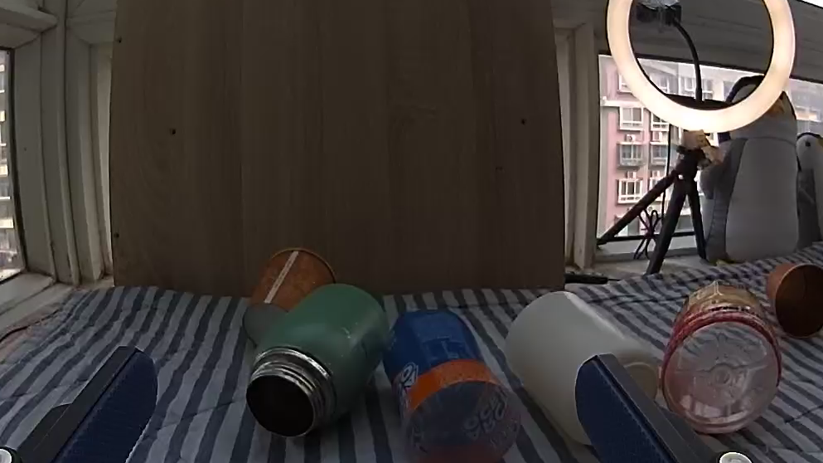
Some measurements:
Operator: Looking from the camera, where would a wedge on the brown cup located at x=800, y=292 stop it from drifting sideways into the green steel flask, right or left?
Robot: left
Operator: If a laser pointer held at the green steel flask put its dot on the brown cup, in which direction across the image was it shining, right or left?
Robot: right
